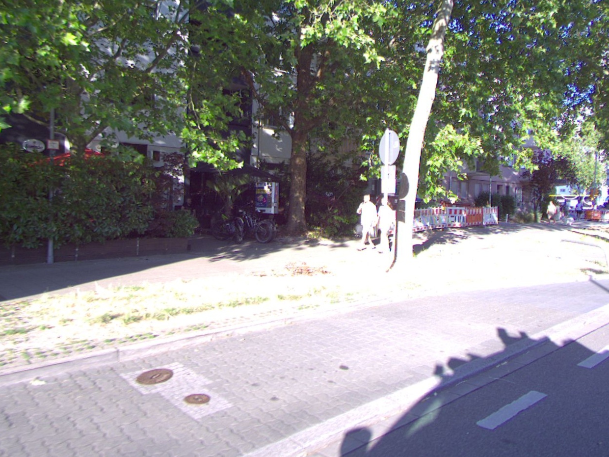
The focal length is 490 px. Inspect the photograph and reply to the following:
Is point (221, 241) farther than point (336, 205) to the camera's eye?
No

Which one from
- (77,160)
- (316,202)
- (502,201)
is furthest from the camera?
(502,201)

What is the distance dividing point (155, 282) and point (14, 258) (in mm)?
3632

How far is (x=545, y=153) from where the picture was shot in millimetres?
39936

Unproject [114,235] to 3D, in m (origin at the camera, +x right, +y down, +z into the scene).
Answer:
(-4.39, 0.16, 10.91)

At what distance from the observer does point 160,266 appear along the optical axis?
1003cm

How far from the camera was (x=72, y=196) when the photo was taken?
32.4 feet

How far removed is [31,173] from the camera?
929 centimetres

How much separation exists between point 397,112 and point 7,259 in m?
9.74

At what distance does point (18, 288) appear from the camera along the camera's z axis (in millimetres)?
7267

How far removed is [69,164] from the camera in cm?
977

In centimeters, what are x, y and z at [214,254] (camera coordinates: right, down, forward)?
(-232, 64, 1237)

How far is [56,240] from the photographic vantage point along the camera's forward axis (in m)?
10.1

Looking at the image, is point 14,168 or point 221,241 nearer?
point 14,168

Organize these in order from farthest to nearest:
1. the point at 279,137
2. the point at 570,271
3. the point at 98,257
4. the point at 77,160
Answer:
1. the point at 279,137
2. the point at 77,160
3. the point at 98,257
4. the point at 570,271

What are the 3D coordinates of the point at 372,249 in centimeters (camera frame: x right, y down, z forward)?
(192, 57, 1436)

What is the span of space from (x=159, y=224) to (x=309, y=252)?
416cm

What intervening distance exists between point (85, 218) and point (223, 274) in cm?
340

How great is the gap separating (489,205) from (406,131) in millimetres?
18475

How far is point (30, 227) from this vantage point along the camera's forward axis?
9.41m

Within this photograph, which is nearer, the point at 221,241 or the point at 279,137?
the point at 221,241

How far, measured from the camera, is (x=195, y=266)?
1030 centimetres

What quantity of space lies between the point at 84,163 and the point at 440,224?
1792cm
